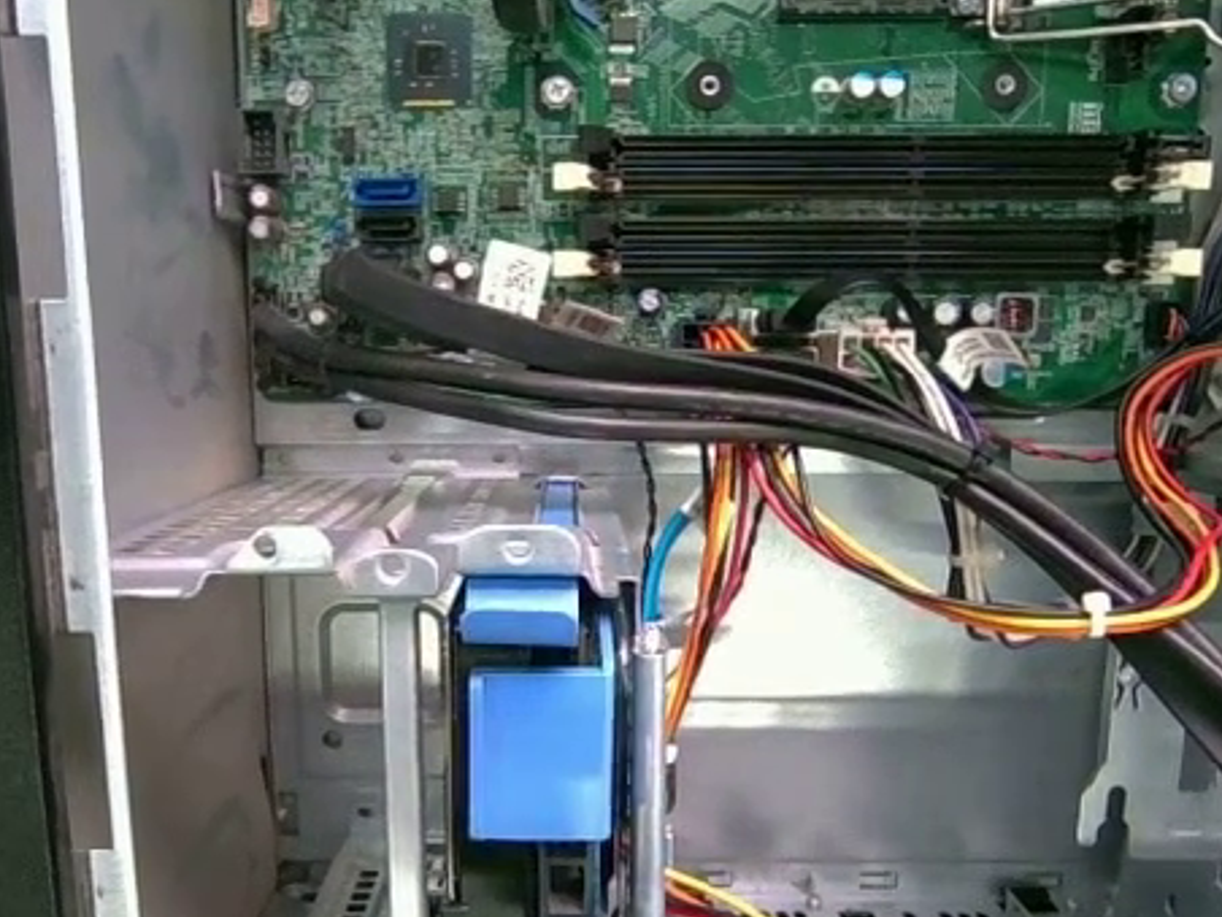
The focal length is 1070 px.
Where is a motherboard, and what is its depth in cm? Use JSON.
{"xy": [633, 120], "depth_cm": 27.3}
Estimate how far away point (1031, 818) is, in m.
0.324
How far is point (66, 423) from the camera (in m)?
0.140
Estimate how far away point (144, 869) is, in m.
0.212
